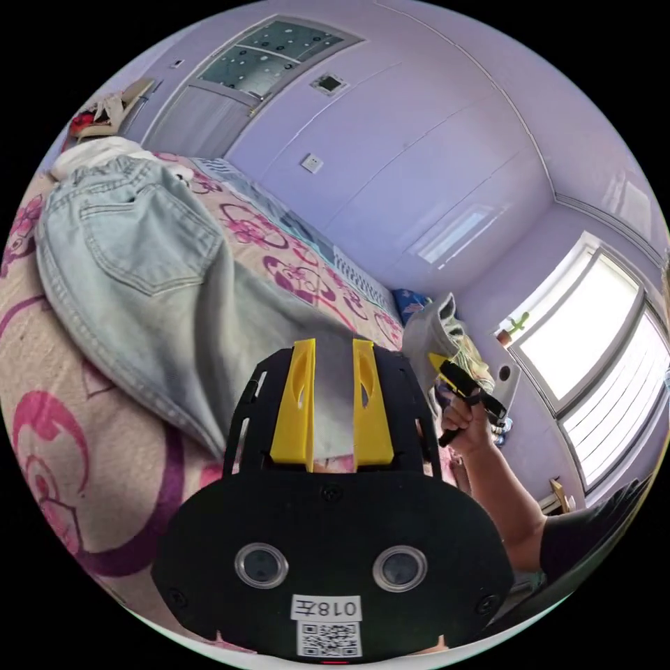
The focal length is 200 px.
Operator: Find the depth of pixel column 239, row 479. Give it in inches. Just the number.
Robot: 1.9
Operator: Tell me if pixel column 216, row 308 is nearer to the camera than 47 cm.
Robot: Yes
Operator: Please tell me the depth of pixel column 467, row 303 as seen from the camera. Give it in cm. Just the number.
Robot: 178.5
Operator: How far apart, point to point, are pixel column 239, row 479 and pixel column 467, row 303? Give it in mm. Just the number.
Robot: 2282
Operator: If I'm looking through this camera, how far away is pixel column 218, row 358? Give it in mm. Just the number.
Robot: 210
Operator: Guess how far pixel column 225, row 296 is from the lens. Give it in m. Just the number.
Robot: 0.238
